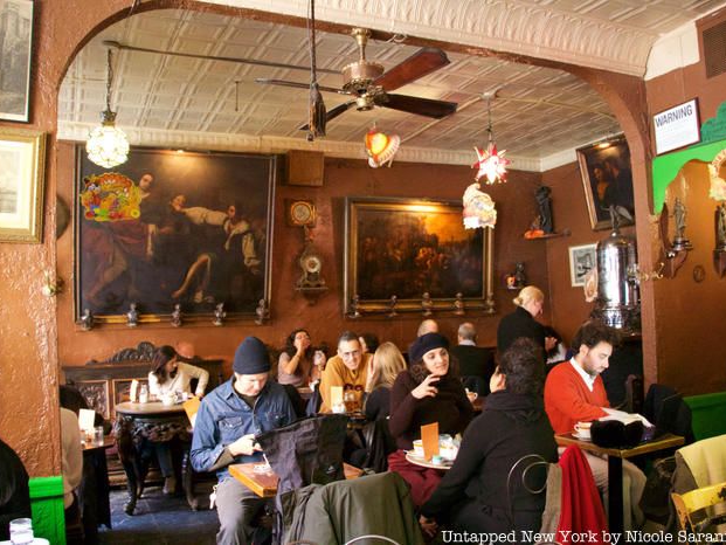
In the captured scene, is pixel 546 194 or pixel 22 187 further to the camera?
pixel 546 194

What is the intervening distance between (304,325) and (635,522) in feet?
19.9

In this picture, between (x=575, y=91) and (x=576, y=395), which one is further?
(x=575, y=91)

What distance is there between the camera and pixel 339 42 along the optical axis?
19.8 feet

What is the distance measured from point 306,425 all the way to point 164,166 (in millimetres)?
6097

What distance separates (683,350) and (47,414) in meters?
5.51

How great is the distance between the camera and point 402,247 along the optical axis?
1004 cm

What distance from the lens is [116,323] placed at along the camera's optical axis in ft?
27.2

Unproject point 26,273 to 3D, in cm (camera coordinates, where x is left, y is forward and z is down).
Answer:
(195, 368, 0)

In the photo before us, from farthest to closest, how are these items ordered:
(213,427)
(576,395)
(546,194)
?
1. (546,194)
2. (576,395)
3. (213,427)

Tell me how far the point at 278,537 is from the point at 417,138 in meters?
7.33

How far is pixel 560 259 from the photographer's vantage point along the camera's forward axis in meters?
10.8

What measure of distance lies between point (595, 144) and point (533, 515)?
7061mm

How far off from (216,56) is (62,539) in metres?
4.52

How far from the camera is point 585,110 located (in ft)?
27.6

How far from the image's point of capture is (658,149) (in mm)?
6136

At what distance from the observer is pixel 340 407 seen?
19.3 feet

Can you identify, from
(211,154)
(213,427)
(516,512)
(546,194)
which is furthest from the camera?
(546,194)

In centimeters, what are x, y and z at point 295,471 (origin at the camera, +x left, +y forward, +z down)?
(34, 320, 99)

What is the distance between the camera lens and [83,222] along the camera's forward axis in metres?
8.07

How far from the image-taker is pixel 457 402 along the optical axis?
4925mm

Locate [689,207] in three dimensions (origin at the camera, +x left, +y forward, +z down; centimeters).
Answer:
(-319, 640, -63)

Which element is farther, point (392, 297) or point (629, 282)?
point (392, 297)
